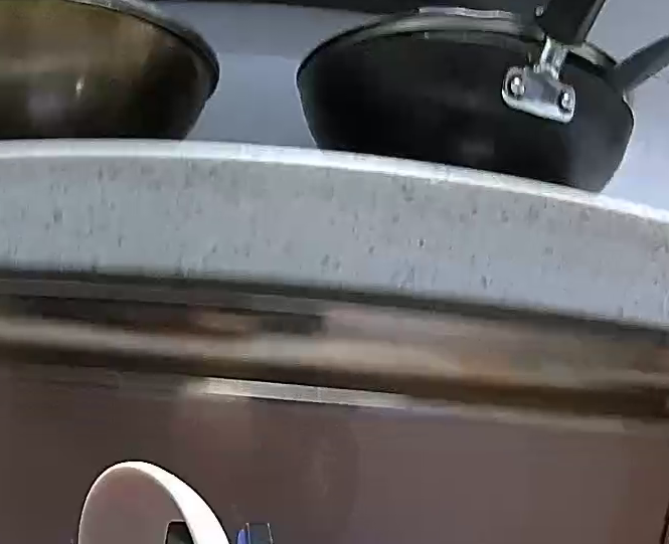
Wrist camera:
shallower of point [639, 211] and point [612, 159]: point [639, 211]
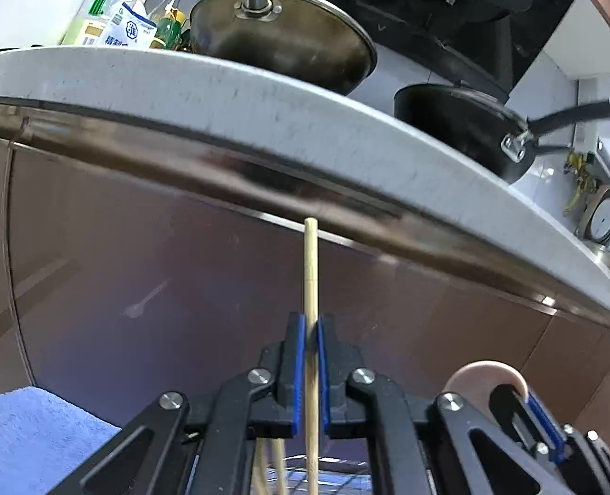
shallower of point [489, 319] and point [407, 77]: point [489, 319]
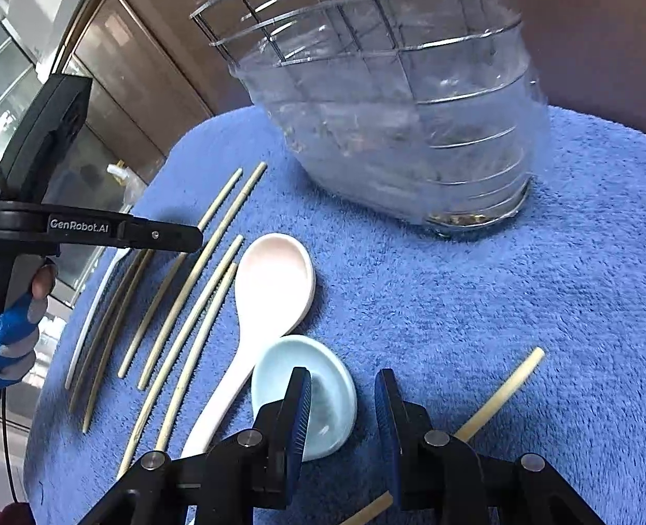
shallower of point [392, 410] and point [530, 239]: point [392, 410]
